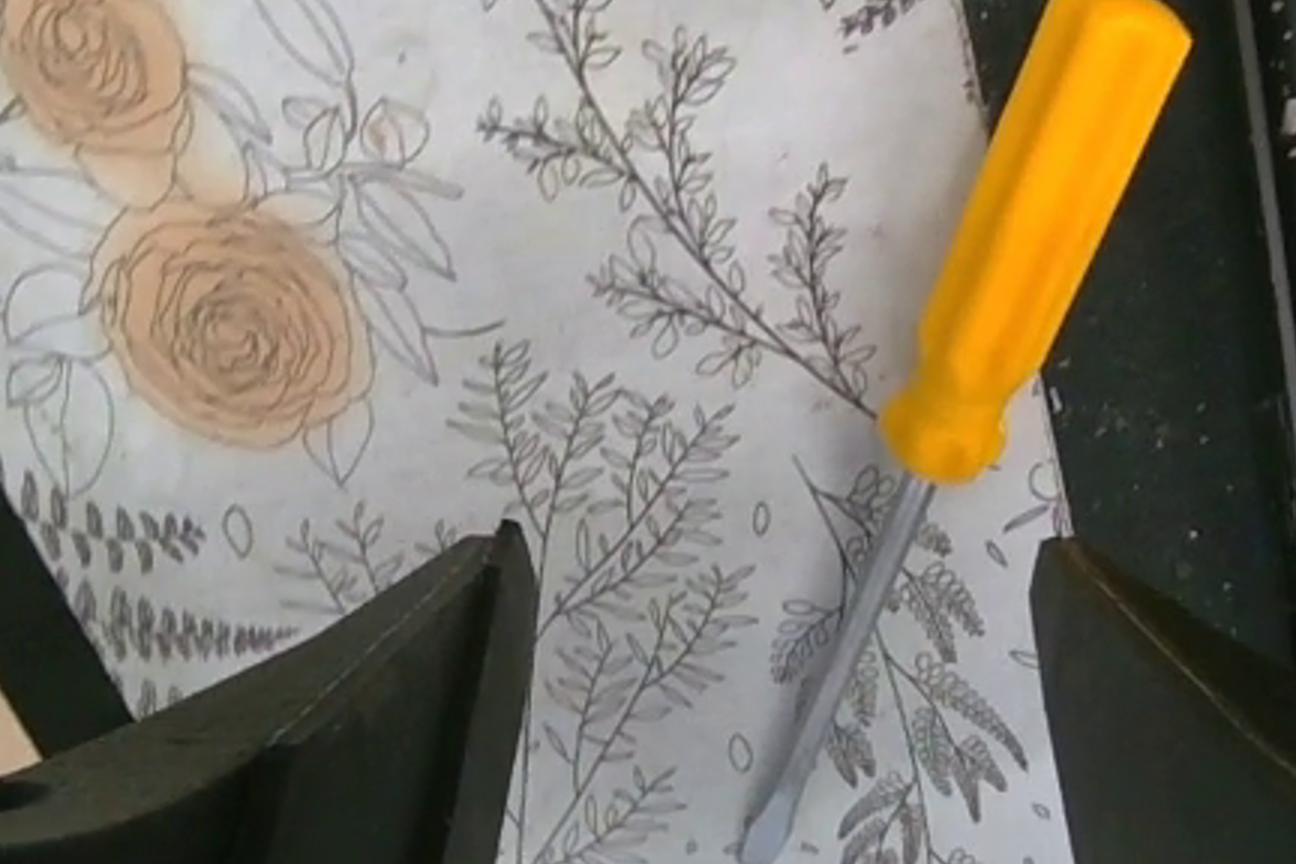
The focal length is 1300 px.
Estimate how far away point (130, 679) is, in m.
0.221
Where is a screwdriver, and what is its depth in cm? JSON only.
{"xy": [1099, 73], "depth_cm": 14.8}
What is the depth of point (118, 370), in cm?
19.4
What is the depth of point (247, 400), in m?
0.195
